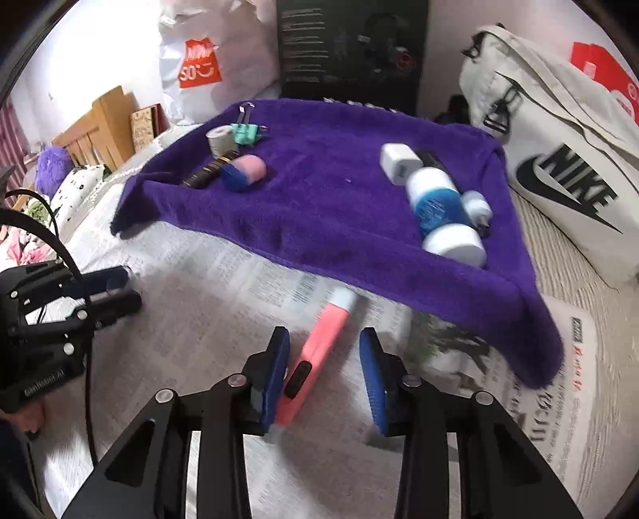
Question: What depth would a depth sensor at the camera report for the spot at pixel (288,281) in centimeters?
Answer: About 14.8 centimeters.

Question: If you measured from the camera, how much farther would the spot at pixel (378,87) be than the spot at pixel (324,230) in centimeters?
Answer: About 13.8 centimeters.

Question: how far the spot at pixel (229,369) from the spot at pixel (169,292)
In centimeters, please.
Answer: About 7.3 centimeters.

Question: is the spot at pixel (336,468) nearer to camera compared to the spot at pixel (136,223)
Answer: Yes.

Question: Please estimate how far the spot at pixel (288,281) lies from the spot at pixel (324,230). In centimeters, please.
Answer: About 4.3 centimeters.

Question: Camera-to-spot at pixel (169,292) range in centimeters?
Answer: About 14.4 centimeters.

